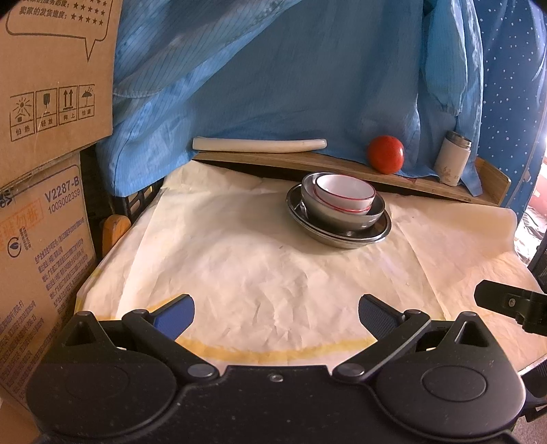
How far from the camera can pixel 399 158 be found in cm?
38.6

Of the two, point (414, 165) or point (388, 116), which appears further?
point (414, 165)

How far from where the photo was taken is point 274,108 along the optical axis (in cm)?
39.1

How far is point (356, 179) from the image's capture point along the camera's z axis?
36.6 cm

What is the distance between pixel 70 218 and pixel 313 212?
28.3cm

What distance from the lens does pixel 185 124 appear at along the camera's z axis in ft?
1.121

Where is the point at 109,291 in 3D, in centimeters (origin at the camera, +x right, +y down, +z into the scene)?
(-14.7, 5.6, 18.9)

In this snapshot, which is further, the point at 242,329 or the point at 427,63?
the point at 427,63

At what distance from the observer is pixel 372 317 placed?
0.384 ft

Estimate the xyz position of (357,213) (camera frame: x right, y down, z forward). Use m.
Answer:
(0.109, -0.019, 0.321)

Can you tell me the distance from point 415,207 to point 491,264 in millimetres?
197

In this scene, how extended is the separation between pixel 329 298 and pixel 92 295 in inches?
9.26

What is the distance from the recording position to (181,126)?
337 mm

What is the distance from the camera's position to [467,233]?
1.361ft

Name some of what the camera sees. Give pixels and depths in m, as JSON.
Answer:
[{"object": "steel bowl", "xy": [338, 213], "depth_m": 0.305}, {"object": "white bowl", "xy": [345, 195], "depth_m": 0.337}, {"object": "steel plate", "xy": [342, 237], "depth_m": 0.308}, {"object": "table", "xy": [239, 273], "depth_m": 0.272}, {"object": "cream paper", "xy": [222, 246], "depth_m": 0.304}]

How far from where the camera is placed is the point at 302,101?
393 millimetres

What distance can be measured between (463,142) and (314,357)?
47.1 cm

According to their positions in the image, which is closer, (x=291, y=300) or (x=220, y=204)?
(x=291, y=300)
